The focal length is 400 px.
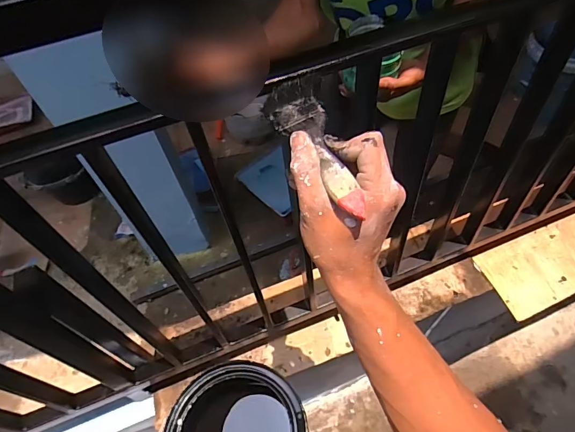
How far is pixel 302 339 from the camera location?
35.86 inches

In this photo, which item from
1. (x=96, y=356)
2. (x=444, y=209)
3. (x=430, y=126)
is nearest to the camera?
(x=430, y=126)

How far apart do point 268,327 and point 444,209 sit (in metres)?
0.432

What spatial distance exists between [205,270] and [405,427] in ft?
4.080

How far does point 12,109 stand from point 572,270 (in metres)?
2.610

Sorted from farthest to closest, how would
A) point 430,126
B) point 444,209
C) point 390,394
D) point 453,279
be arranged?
point 453,279, point 444,209, point 430,126, point 390,394

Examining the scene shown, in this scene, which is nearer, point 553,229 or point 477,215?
point 477,215

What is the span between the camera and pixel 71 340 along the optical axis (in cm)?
65.3

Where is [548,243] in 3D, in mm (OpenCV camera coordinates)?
(664, 70, 1002)

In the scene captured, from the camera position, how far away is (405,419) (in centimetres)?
34.6

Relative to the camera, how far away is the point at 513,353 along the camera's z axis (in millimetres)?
1405

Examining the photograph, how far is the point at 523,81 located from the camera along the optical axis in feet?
1.980

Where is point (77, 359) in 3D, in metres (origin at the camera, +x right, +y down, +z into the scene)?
(-0.344, 0.235, 0.668)

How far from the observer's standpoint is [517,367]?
1.370 metres

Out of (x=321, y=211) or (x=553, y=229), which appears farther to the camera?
(x=553, y=229)

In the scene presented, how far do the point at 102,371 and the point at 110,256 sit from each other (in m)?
1.001

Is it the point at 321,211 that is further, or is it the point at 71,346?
the point at 71,346

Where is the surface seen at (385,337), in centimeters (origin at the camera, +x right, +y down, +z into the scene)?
(8.3, 10.2, 33.5)

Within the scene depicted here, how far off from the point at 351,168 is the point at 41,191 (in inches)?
71.69

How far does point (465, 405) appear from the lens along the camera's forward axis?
0.344m

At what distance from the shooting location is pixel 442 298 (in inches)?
37.03

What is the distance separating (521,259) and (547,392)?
0.652m

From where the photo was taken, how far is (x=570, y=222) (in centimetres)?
102.4
